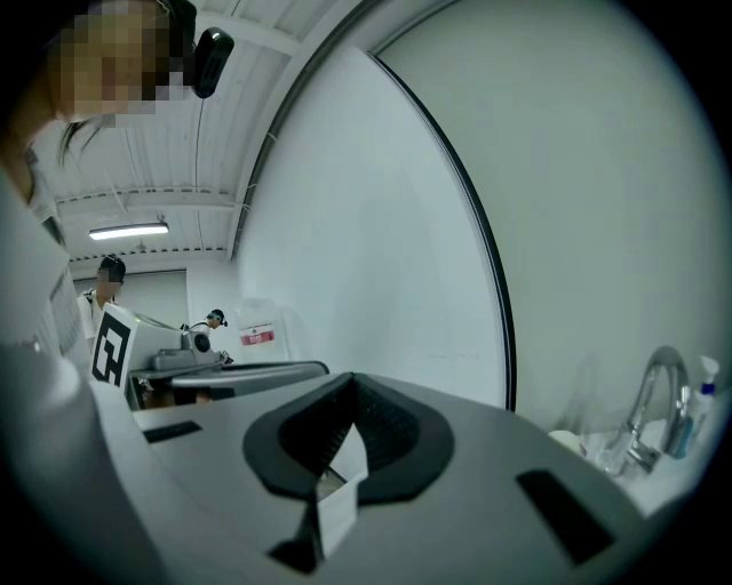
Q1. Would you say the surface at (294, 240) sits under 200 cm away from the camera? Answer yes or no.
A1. yes

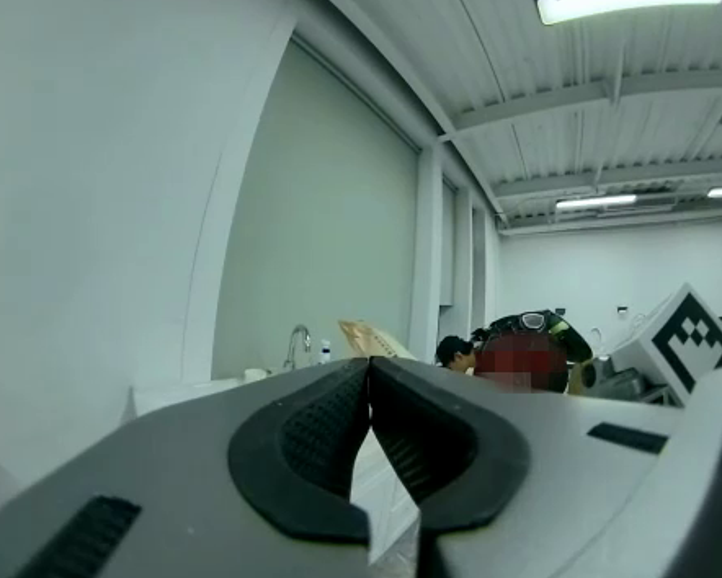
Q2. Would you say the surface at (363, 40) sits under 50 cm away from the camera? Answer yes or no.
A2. no

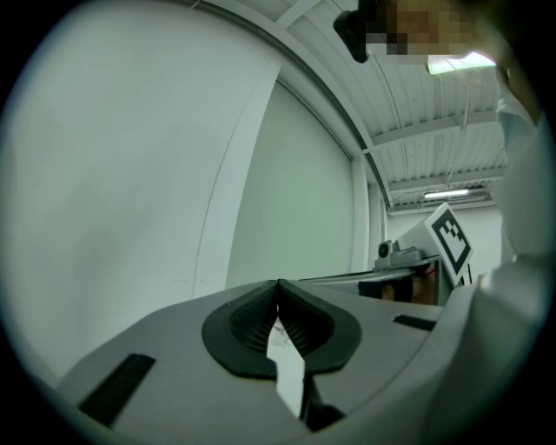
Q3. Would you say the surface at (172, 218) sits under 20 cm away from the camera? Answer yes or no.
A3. no

